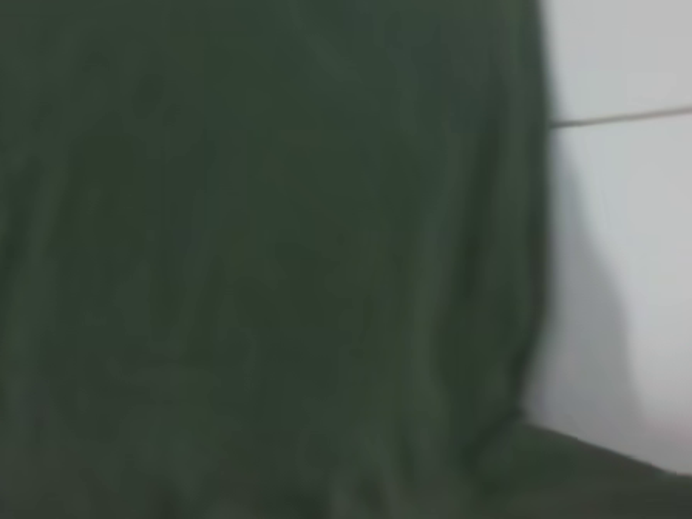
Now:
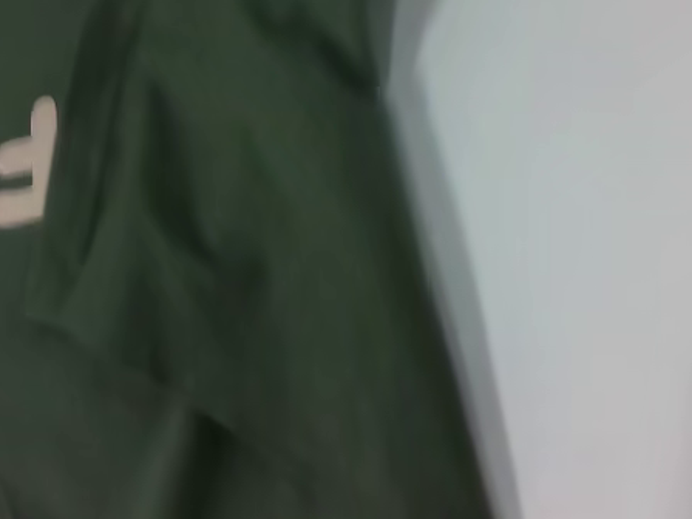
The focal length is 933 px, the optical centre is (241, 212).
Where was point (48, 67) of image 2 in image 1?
out of view
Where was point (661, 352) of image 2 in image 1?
out of view
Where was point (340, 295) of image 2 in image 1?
out of view
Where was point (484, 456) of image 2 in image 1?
out of view
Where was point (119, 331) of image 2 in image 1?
out of view
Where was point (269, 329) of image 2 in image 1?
out of view
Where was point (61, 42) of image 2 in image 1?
out of view
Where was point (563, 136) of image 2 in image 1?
out of view
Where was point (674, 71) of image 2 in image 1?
out of view
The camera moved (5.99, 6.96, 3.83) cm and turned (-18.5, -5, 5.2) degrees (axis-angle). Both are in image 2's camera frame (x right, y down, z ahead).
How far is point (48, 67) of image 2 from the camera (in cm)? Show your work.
In image 1: out of view, so can't triangulate
Estimated depth ≈ 35.7 cm
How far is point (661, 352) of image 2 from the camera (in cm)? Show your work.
In image 1: out of view, so can't triangulate
Estimated depth ≈ 23.4 cm
